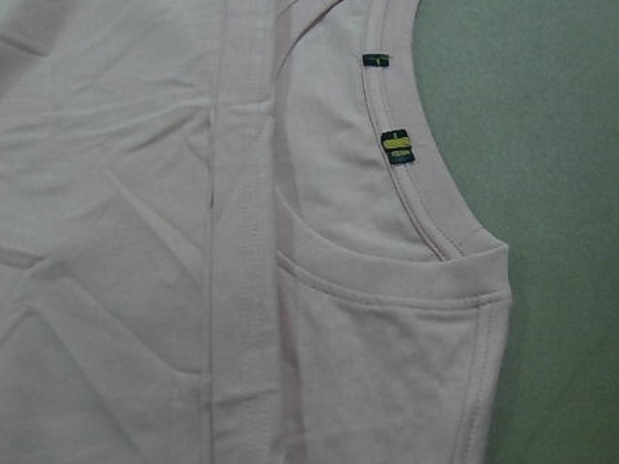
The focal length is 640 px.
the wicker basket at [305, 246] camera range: can't see any wicker basket
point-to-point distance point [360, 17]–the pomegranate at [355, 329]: can't see any pomegranate
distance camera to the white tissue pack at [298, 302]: no white tissue pack in view
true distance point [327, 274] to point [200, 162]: 8 cm
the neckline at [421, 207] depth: 26 cm
